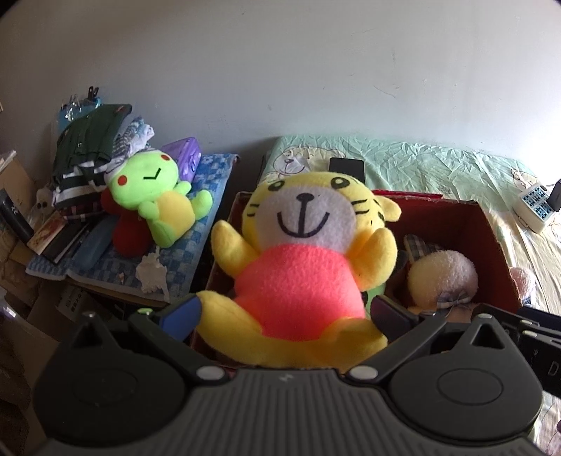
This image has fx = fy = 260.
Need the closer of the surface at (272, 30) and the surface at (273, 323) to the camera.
the surface at (273, 323)
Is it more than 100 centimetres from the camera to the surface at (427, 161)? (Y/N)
N
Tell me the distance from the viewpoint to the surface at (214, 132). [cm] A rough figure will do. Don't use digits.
sixty-six centimetres
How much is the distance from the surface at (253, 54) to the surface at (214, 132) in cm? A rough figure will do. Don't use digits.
twenty-five centimetres
